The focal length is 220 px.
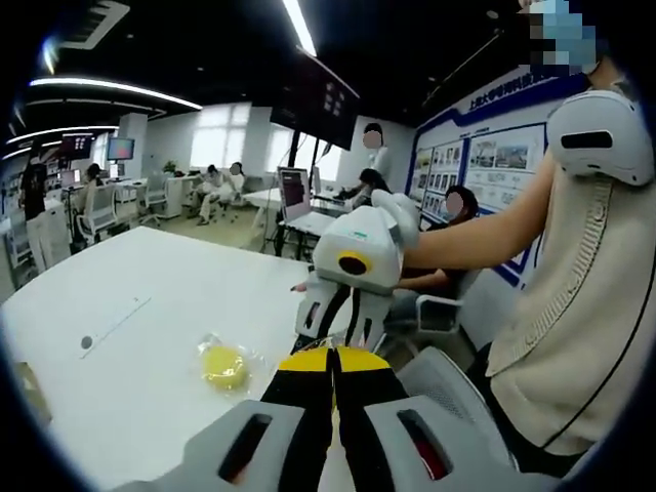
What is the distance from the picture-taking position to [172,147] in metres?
4.16

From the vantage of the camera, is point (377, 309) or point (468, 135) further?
point (468, 135)

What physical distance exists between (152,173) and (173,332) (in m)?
3.78

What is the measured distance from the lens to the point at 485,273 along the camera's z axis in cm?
156.5

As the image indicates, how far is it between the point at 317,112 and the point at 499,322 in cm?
185.5

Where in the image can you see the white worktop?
[123, 359]

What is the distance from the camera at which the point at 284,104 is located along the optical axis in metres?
0.66

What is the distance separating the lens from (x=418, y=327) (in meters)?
1.06

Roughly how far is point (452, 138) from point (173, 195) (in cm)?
469.8

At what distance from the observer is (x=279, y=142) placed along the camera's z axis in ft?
14.33

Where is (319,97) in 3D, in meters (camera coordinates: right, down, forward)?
(-0.056, -0.642, 0.783)

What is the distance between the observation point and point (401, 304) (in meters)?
1.05

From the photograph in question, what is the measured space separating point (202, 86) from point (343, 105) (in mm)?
4459

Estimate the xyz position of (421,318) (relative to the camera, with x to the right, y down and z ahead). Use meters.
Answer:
(0.475, 0.382, 1.041)

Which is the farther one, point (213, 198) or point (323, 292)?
point (213, 198)

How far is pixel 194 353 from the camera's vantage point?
332 millimetres

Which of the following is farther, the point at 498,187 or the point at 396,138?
the point at 396,138

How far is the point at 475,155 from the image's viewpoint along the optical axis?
71.00 inches
